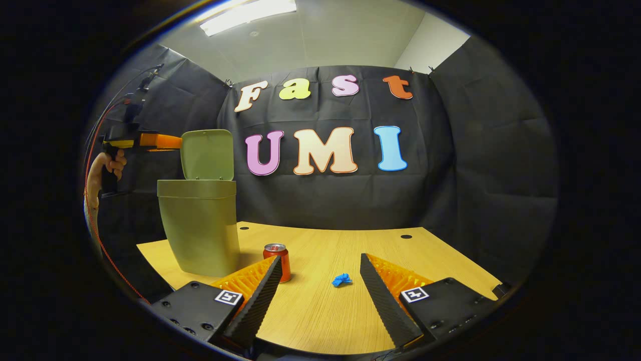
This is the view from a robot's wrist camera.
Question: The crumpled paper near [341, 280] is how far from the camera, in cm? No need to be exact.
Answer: Approx. 33cm.

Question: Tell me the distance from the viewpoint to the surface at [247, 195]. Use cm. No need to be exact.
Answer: Approx. 99cm.

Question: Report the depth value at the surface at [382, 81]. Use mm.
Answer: Approx. 711mm.

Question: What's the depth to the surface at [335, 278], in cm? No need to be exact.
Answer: Approx. 33cm.

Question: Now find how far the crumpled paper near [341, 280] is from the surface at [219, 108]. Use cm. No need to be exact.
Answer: Approx. 153cm.

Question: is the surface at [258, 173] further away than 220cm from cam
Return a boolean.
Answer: False

